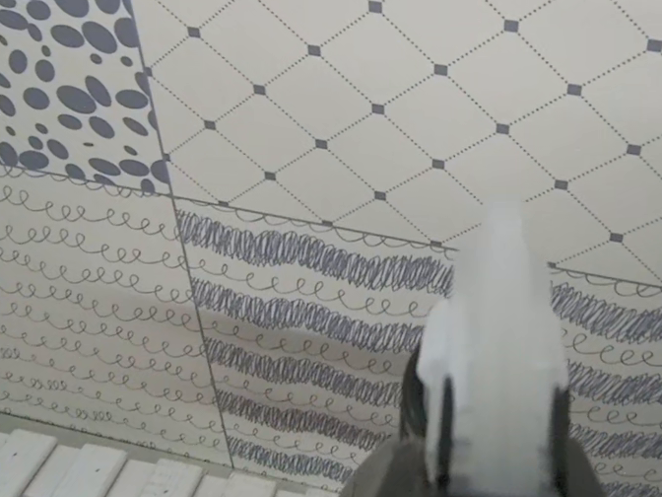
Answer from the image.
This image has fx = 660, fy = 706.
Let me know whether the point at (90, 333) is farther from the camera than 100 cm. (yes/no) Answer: No
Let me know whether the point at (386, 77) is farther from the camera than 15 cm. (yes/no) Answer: Yes
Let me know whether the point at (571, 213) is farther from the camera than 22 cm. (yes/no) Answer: Yes
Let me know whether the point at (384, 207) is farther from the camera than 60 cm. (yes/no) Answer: No
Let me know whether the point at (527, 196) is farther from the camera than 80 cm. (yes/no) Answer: No
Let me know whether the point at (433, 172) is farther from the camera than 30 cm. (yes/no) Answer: Yes
